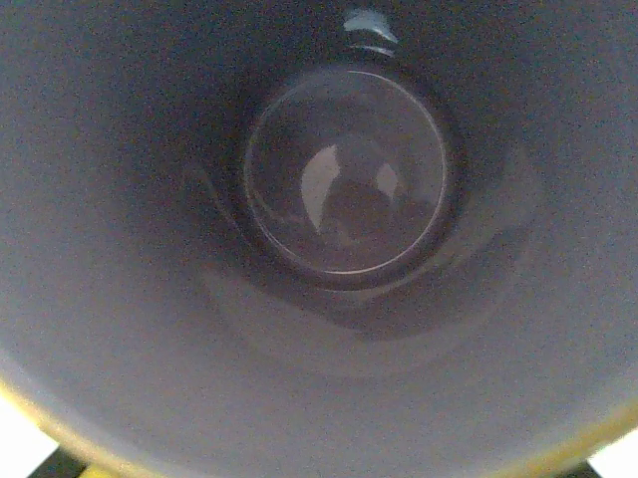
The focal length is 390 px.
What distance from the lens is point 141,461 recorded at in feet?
0.161
